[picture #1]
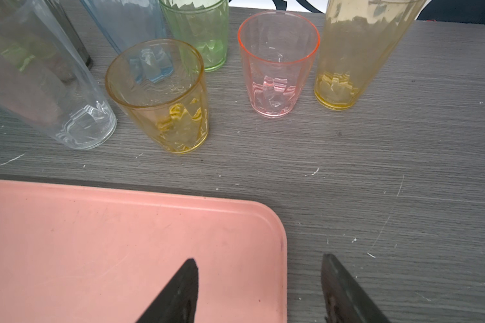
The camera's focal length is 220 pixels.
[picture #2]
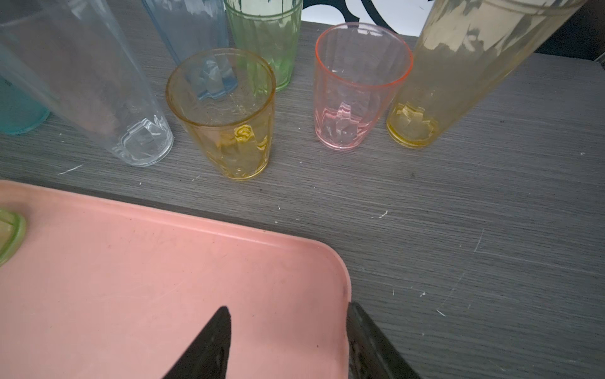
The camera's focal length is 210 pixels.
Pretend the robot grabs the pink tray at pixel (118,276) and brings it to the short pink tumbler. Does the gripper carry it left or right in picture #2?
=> right
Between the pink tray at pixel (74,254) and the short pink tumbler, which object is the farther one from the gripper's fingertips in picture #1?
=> pink tray
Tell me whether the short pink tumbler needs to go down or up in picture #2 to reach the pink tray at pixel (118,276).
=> down
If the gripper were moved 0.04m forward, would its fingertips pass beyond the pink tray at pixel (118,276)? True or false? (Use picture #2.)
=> false
